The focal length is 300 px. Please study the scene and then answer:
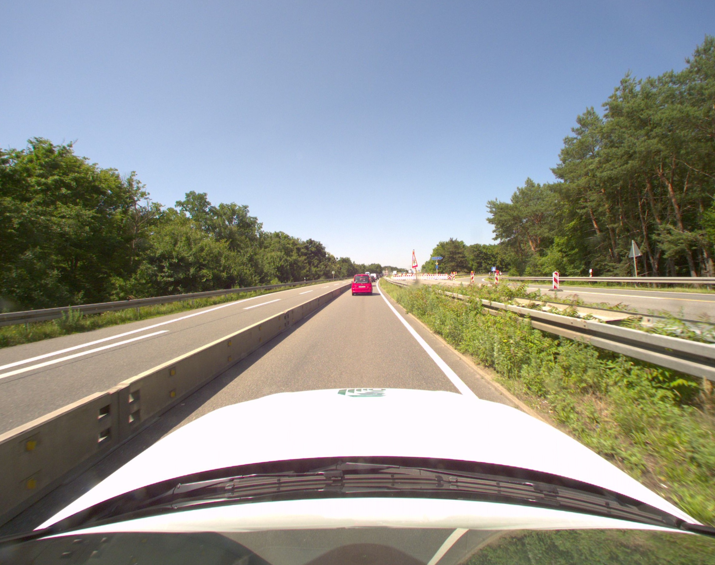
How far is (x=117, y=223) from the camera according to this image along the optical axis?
30905 millimetres

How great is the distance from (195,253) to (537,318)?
23.6 meters

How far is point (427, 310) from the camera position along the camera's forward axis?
940cm

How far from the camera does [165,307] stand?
14.0 meters

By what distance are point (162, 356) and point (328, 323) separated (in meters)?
4.68

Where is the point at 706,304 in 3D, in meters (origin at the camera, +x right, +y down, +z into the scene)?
(11.50, 0.71, 9.79)

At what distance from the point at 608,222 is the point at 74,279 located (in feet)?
147

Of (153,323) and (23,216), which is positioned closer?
(153,323)

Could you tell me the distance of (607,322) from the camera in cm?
380

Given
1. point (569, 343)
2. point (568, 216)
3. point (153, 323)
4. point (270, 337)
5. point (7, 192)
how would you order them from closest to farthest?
point (569, 343) < point (270, 337) < point (153, 323) < point (7, 192) < point (568, 216)

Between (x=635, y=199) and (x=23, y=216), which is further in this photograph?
(x=635, y=199)

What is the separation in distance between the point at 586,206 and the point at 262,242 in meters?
57.6

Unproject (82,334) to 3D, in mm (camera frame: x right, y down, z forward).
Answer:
(-7853, 1465, 8468)

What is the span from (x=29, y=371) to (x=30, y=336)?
4.06 meters

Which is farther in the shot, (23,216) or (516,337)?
(23,216)

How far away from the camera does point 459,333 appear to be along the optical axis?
19.4 ft

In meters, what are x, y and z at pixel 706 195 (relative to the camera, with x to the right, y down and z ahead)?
(22.44, -5.54, 18.96)

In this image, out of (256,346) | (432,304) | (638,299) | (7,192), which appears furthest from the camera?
(7,192)

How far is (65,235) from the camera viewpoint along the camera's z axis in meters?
19.2

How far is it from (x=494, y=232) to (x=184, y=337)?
59372 millimetres

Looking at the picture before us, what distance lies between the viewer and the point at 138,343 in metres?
6.99

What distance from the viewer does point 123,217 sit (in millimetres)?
31172

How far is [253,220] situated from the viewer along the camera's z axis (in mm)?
61866
